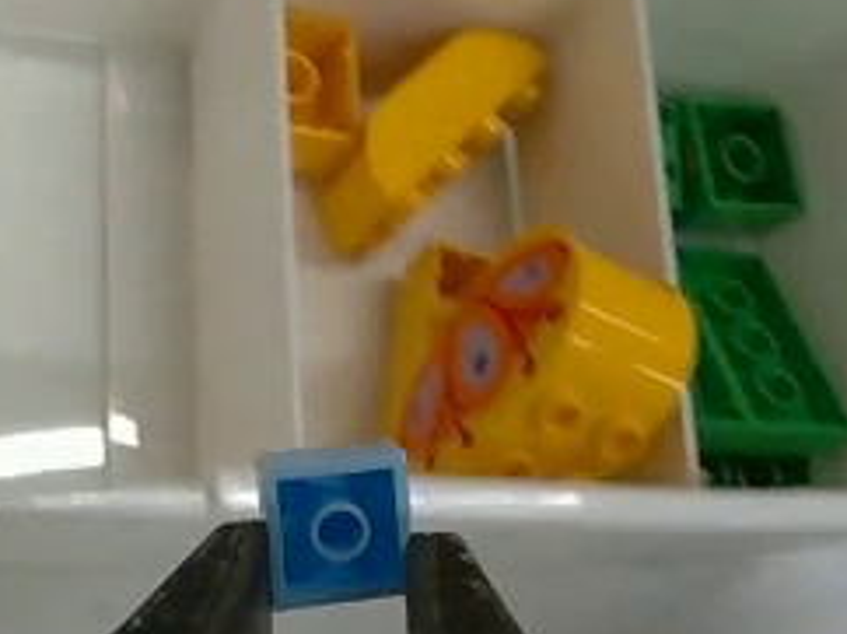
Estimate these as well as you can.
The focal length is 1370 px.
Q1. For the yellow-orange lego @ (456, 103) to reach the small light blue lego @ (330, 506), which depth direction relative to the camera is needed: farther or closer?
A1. Closer

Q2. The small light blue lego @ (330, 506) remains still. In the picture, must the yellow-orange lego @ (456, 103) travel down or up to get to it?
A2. Down

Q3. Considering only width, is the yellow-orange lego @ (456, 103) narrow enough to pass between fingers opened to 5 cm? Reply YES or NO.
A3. YES

